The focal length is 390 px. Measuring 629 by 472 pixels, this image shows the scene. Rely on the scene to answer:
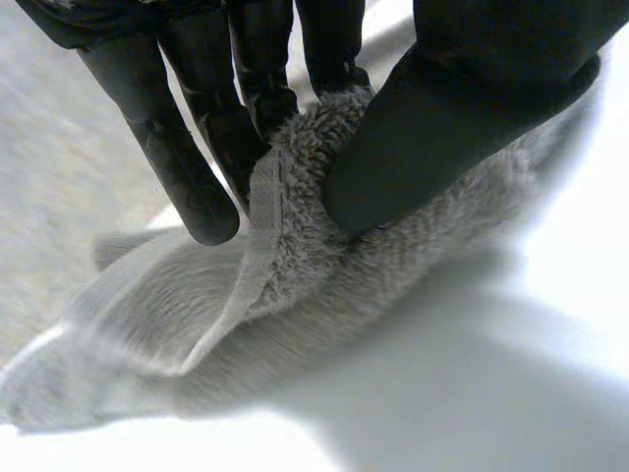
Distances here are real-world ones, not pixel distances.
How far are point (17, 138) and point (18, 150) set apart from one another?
0.056 feet

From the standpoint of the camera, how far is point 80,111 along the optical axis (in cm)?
55.1

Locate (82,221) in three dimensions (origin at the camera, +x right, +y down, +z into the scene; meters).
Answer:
(-0.344, -0.026, 0.565)

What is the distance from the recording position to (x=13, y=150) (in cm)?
51.5

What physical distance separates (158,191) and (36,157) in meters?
0.17

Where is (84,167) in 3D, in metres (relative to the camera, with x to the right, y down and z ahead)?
(-0.339, -0.105, 0.560)

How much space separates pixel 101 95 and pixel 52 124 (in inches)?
3.10

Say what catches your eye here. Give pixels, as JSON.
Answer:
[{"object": "towel", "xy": [295, 236]}]

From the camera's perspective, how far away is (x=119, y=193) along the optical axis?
589 millimetres

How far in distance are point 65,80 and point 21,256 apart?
10.00 inches

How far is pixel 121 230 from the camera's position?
59.4 centimetres

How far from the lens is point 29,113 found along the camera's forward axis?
1.709 ft

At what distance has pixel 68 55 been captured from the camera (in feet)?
1.76

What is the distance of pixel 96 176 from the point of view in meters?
0.57

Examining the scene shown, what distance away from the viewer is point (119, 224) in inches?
23.33
